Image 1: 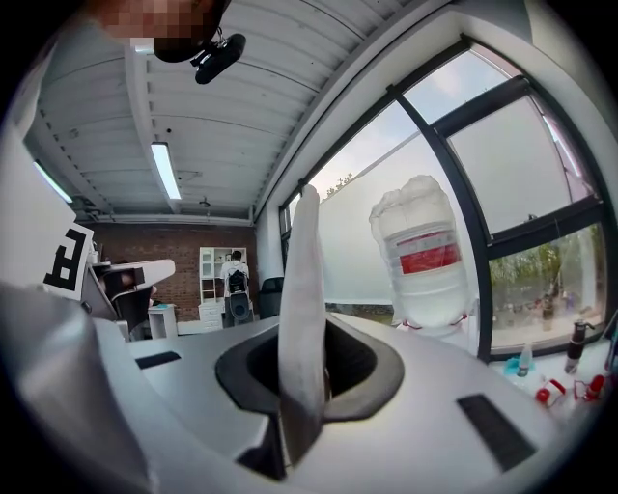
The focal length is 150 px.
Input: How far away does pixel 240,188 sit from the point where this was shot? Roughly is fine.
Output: 2.6 meters
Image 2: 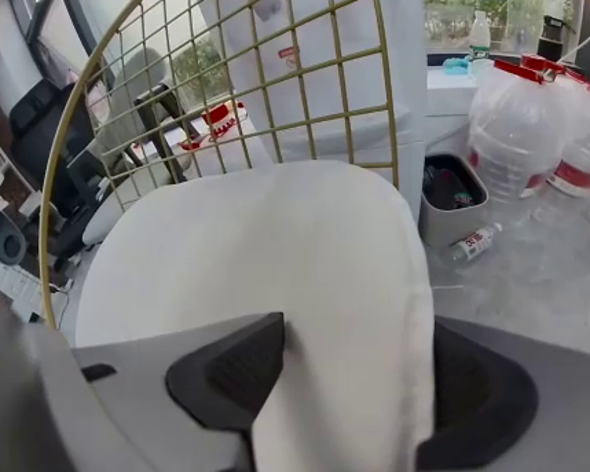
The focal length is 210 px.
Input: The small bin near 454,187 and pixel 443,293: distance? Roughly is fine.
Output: 0.3 meters
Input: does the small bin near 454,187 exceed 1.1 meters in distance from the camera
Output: no
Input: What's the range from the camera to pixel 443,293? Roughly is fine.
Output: 0.5 meters
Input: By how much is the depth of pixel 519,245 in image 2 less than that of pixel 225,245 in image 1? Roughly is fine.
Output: 2.6 meters
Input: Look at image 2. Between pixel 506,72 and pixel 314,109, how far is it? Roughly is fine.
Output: 0.4 meters
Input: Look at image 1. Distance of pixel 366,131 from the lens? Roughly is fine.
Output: 1.2 meters
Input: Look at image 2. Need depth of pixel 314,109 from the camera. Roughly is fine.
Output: 0.3 meters
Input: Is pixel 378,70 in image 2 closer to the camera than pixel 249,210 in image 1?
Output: yes
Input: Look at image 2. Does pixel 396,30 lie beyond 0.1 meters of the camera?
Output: yes
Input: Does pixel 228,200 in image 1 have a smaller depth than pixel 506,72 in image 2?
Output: no
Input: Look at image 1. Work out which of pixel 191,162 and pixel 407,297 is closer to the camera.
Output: pixel 407,297
